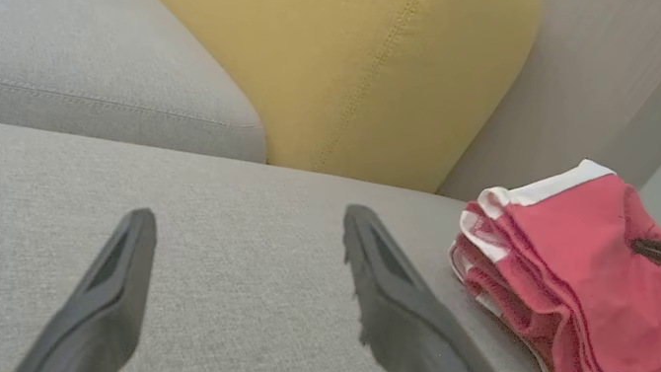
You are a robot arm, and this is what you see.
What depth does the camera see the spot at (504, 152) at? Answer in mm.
The depth is 830 mm.
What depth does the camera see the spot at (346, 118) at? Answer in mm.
The depth is 665 mm.
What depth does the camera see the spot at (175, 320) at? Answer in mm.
The depth is 219 mm.
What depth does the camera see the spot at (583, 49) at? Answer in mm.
The depth is 763 mm.
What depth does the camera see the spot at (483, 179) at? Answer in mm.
The depth is 846 mm.
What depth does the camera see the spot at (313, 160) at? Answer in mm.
The depth is 691 mm.
